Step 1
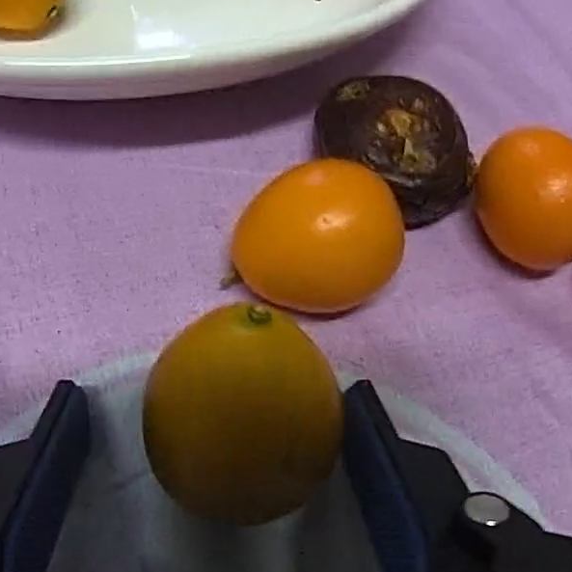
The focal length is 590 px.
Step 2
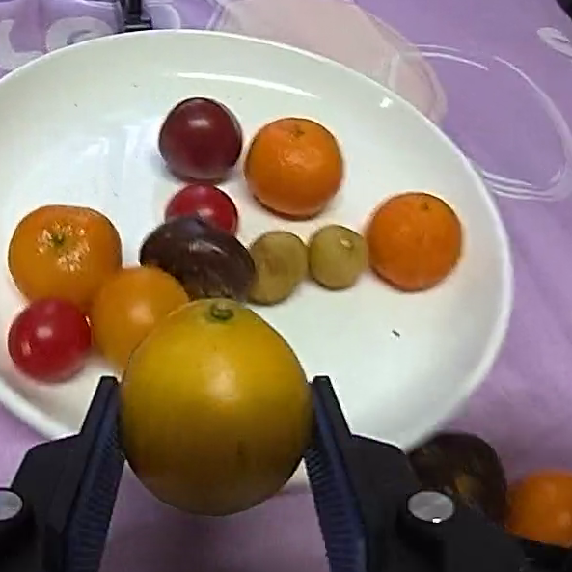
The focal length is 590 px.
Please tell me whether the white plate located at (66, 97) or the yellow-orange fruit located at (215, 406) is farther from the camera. white plate
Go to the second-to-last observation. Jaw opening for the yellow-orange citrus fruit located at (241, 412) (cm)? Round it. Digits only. 4
